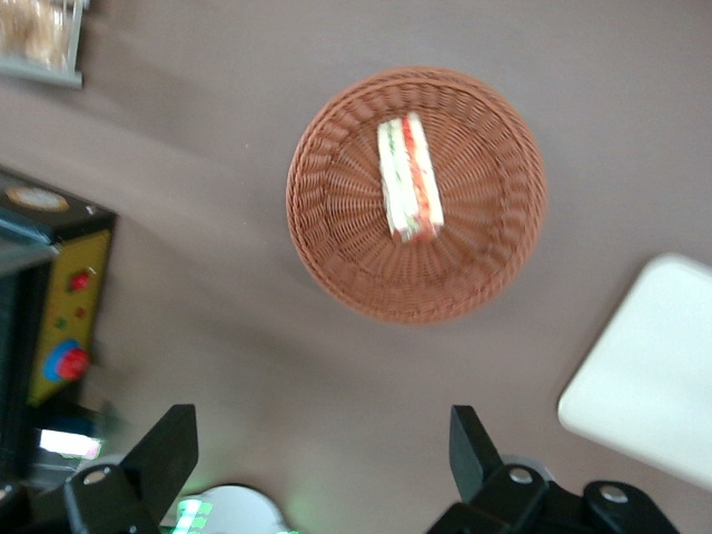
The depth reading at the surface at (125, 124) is 554 mm.
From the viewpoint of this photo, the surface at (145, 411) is 675 mm away.
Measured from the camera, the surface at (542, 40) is 486 mm away.
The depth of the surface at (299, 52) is 513 mm.
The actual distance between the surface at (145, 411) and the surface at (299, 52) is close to 573 mm.
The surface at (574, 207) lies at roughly 533 mm from the camera.
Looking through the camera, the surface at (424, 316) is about 538 mm away.
